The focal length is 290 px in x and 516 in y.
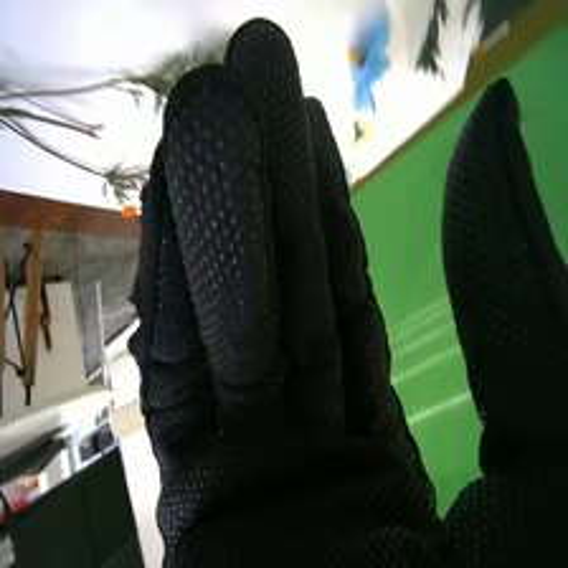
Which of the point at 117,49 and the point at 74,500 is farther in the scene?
the point at 74,500

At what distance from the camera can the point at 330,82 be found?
249 mm

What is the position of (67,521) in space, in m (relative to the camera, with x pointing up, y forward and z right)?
(-0.334, 0.705, -0.545)

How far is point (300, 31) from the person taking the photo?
19.6 centimetres

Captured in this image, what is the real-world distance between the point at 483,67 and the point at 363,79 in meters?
0.25

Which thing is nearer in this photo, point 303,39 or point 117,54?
point 117,54

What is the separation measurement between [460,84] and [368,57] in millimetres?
229

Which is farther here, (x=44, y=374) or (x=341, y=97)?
(x=44, y=374)

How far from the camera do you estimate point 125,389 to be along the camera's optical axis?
115.34 inches

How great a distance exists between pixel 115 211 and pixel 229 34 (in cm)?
13.5

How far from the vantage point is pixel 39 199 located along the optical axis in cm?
19.1

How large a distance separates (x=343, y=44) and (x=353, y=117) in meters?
0.09

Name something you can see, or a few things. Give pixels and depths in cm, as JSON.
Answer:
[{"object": "blue flower", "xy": [371, 57], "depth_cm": 22.8}]

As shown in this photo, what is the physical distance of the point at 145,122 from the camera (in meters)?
0.19

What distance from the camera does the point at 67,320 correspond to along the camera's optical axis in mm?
1889

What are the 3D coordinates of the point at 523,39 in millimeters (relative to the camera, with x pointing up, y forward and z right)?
(179, 372, 310)

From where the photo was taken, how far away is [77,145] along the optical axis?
17.5cm

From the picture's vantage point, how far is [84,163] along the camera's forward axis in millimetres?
187
